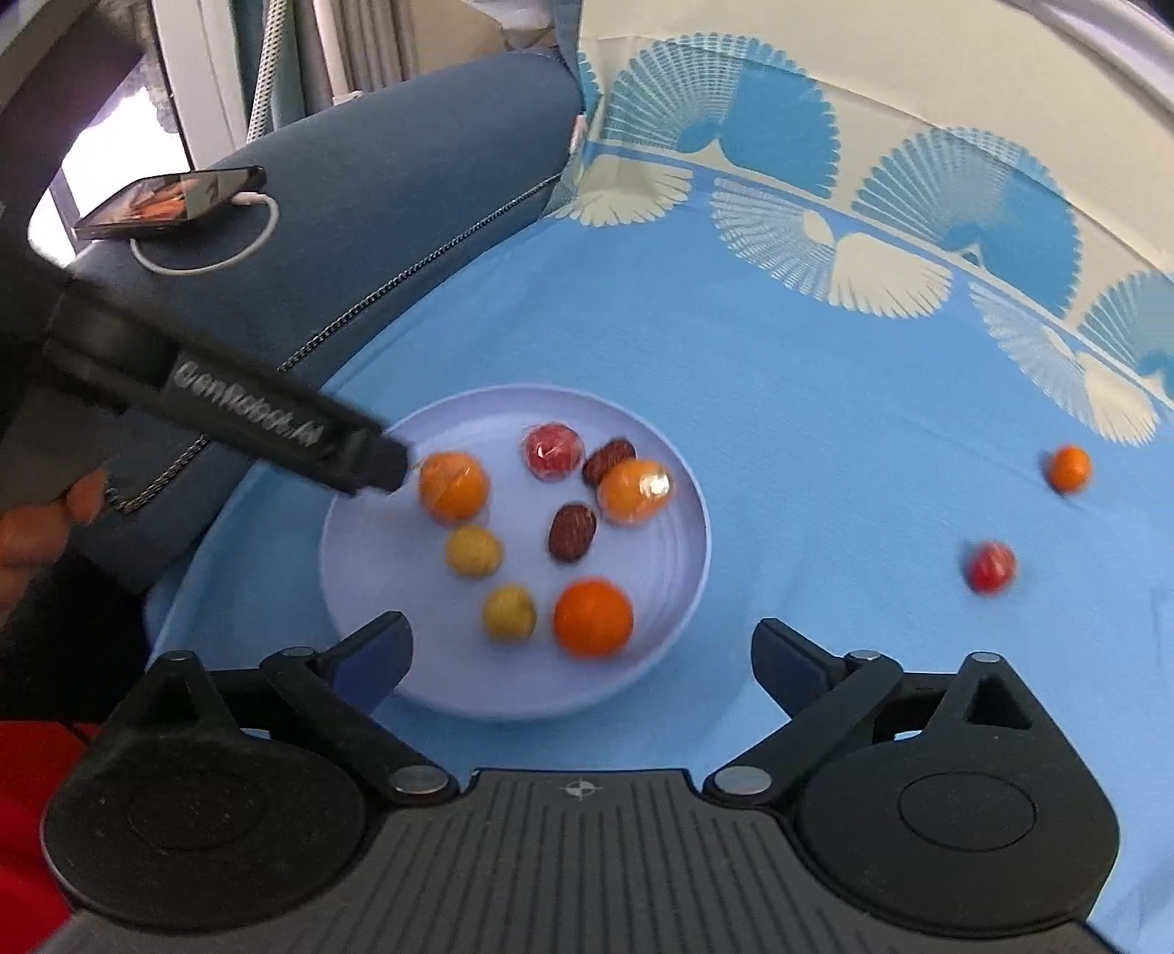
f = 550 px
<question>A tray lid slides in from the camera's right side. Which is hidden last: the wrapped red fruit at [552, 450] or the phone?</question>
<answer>the phone</answer>
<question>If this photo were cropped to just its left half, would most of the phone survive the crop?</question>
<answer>yes</answer>
